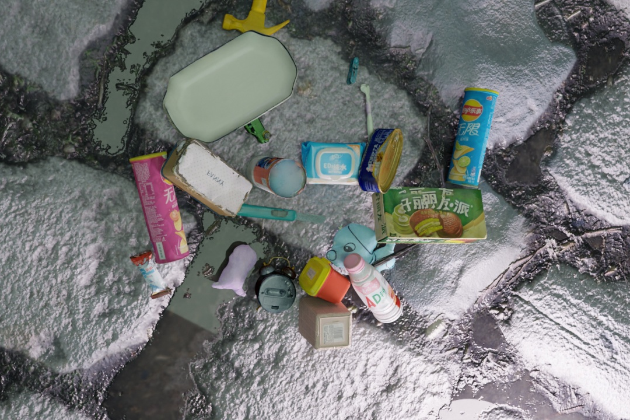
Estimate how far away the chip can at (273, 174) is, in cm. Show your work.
Edge pixels: (247, 173), (306, 181)
True size across the line of sight: about 11.3 cm
Apparent size = sqrt((306 - 247)^2 + (181 - 173)^2) = 60 px
Focal length: about 540 px
Distance from the camera = focal length * true size / apparent size = 540 * 11.3 / 60 = 101.7 cm
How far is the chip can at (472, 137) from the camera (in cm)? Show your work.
Edge pixels: (482, 88), (462, 186)
True size across the line of sight: about 21.9 cm
Apparent size = sqrt((482 - 462)^2 + (186 - 88)^2) = 100 px
Distance from the camera = focal length * true size / apparent size = 540 * 21.9 / 100 = 118.3 cm
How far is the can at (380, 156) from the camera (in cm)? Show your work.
Edge pixels: (389, 128), (372, 192)
True size across the line of sight: about 13.7 cm
Apparent size = sqrt((389 - 372)^2 + (192 - 128)^2) = 66 px
Distance from the camera = focal length * true size / apparent size = 540 * 13.7 / 66 = 112.1 cm
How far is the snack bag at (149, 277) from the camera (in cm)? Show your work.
Edge pixels: (140, 253), (162, 296)
True size across the line of sight: about 9.7 cm
Apparent size = sqrt((162 - 140)^2 + (296 - 253)^2) = 48 px
Distance from the camera = focal length * true size / apparent size = 540 * 9.7 / 48 = 109.1 cm
